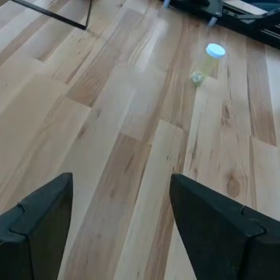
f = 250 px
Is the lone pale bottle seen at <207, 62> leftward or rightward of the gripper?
Right
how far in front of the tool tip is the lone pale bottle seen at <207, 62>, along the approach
0.291 meters
